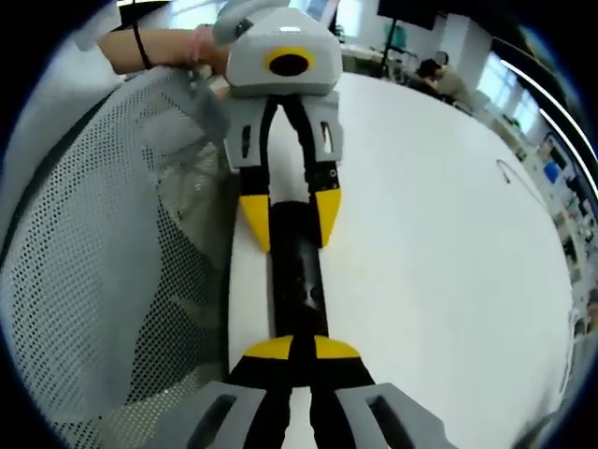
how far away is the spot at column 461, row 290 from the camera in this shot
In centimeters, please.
Looks like 15.4 cm.
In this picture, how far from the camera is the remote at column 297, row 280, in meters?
Roughly 0.138 m from the viewpoint.
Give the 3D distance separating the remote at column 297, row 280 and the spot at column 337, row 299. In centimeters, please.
Around 3.8 cm, point to point.
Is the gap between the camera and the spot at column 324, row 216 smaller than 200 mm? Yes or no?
Yes.
